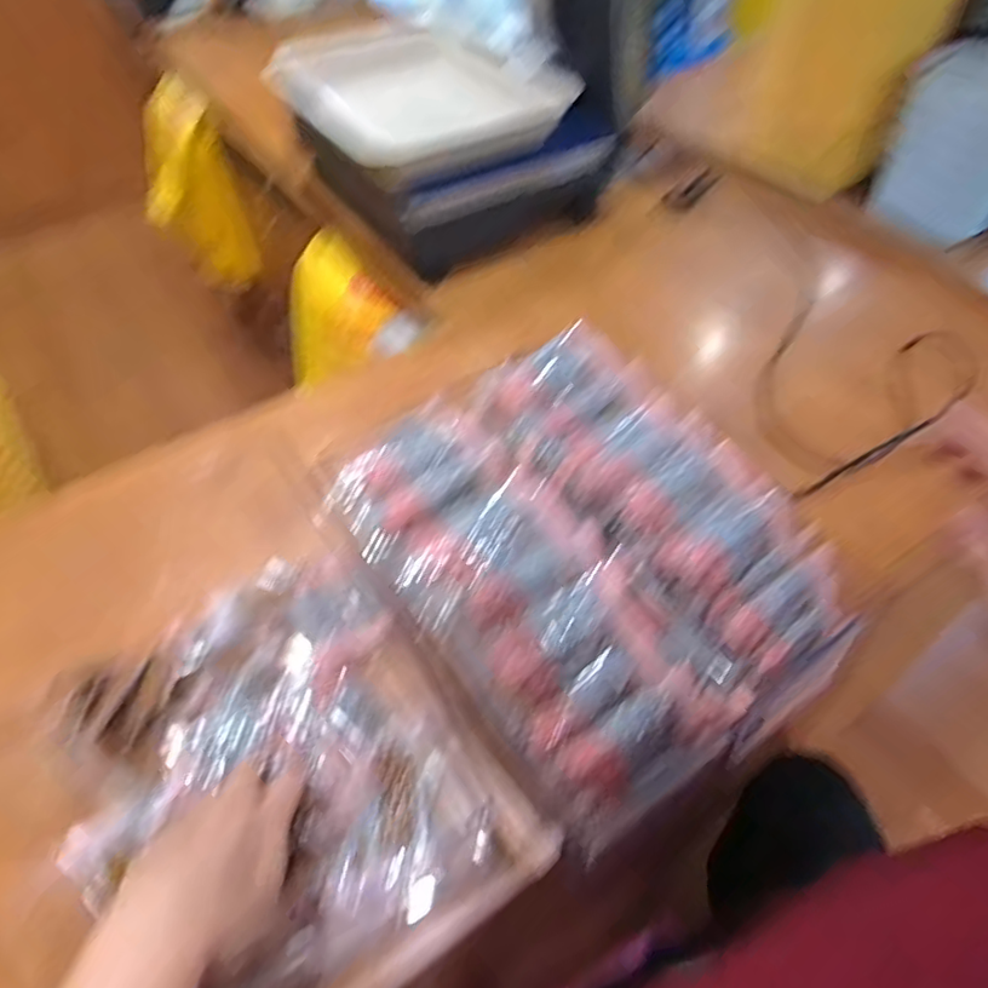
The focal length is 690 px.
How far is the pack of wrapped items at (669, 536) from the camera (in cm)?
41.4
